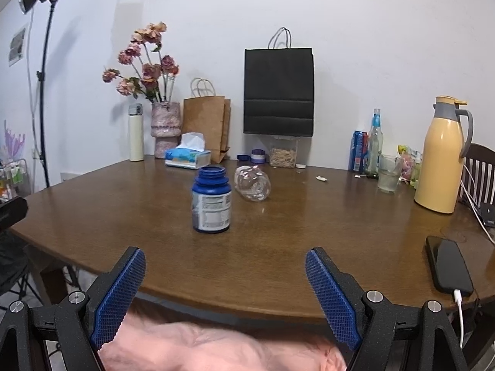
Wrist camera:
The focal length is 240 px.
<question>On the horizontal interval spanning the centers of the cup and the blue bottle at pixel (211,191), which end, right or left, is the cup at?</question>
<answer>Right.</answer>
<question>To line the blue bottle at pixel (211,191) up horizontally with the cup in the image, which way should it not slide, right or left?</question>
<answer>Left.</answer>
